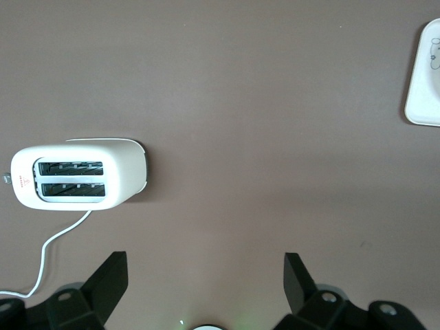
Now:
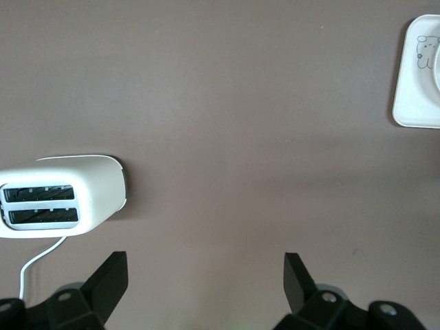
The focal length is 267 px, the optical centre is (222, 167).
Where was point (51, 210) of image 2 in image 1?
[78, 186]
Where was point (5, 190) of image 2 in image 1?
[39, 164]
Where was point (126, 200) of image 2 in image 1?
[146, 183]
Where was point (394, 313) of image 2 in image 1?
on the gripper
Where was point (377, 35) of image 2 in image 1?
[392, 36]
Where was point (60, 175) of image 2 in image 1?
[92, 152]
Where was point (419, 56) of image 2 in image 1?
[433, 57]
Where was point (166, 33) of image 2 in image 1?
[194, 27]
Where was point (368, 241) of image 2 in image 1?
[376, 234]
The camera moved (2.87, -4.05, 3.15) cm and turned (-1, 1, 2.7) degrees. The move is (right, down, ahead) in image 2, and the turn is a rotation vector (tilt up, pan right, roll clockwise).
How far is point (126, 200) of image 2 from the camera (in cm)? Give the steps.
Same point in image 1: (146, 183)
Lens distortion: small
Without the rotation = (146, 183) rotated by (1, -1, -2.7) degrees = (142, 182)
Shift in y = 182 - 200 = -18 px
Pixels from centre = 182 - 167 = 15 px
Depth = (focal length × move down - pixels from centre × move ahead) / shift = (267 × (-4.05) - 15 × 3.15) / (-18) = (-1081.35 - 47.25) / (-18) = -1128.6 / (-18) = 62.7 cm
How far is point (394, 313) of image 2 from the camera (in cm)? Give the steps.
Same point in image 1: it moves with the camera, so can't triangulate
Depth by eye ≈ 9.2 cm
